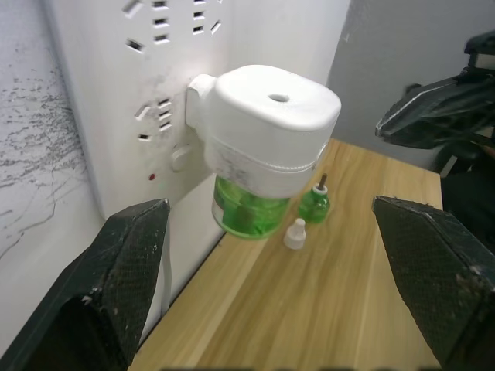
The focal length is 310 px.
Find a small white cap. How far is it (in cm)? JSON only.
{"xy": [295, 239], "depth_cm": 40.5}
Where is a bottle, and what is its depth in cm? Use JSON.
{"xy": [315, 202], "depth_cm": 44.2}
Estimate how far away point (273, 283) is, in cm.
36.5
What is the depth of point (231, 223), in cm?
17.0
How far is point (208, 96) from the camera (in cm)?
13.9
